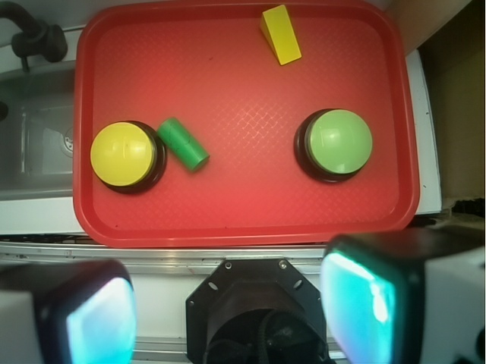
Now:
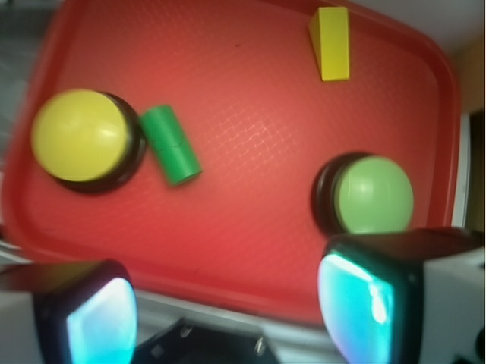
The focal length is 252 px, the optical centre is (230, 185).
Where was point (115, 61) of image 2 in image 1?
[128, 96]
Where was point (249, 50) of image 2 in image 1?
[220, 59]
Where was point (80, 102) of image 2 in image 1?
[115, 132]
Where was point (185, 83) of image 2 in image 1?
[181, 97]
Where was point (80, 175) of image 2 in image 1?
[128, 181]
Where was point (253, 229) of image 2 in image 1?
[257, 188]
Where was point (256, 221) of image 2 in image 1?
[258, 182]
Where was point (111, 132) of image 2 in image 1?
[140, 147]
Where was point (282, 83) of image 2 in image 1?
[251, 76]
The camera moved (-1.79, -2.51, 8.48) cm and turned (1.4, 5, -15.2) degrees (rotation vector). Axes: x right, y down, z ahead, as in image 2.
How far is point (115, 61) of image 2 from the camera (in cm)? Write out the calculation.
In image 1: (128, 96)
Lens distortion: too large to triangulate
Depth ≈ 24.0 cm
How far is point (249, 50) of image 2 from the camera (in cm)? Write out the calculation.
In image 1: (220, 59)
Lens distortion: small
Corrected for the turn = (220, 59) rotated by (-1.4, -5, 15.2) degrees = (231, 65)
Parallax in x = 231 − 249 = -18 px
Pixels from centre = 231 − 230 = 1 px
Depth = (focal length × move right − pixels from centre × move ahead) / parallax = (252 × (-1.79) − 1 × 8.48) / (-18) = (-451.08 − 8.48) / (-18) = -459.56 / (-18) = 25.5 cm
